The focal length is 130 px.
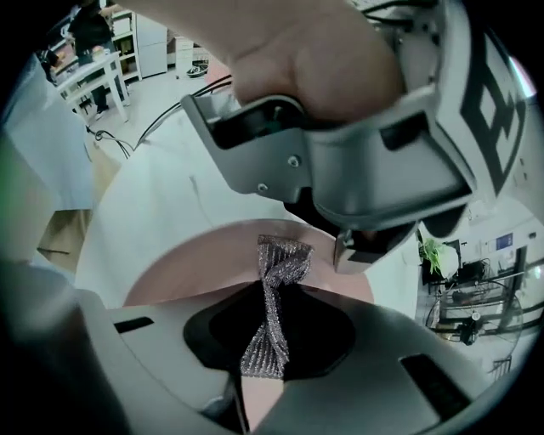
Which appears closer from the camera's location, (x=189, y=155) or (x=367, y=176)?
(x=367, y=176)

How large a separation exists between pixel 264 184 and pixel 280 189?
0.011 m

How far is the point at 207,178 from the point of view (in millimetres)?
124

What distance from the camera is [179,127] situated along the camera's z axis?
0.426 feet

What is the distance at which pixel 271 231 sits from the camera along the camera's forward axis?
106mm

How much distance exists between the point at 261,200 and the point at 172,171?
104 mm

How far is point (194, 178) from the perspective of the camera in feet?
0.391

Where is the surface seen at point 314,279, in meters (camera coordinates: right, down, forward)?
(0.045, 0.065, 0.125)

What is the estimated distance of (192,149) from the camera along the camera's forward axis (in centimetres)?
12.8

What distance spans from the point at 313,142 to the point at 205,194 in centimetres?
11.1

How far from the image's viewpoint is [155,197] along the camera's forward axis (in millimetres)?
100

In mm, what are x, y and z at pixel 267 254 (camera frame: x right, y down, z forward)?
(-5, 29, 102)

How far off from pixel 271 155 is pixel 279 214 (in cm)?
7.8

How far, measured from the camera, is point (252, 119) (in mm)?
69

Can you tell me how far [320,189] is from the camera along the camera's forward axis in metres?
0.058

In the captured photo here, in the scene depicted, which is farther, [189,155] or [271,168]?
[189,155]

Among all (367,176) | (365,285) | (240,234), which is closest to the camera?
(367,176)

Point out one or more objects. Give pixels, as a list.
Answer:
- scrubber (285,259)
